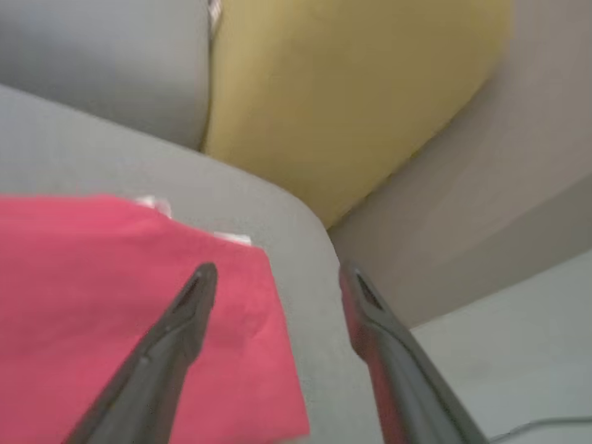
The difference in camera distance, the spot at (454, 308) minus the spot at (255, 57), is 64 mm.
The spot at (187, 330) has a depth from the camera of 78 mm.
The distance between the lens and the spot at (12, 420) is 91 mm.
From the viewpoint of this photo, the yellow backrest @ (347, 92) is 415 mm away.
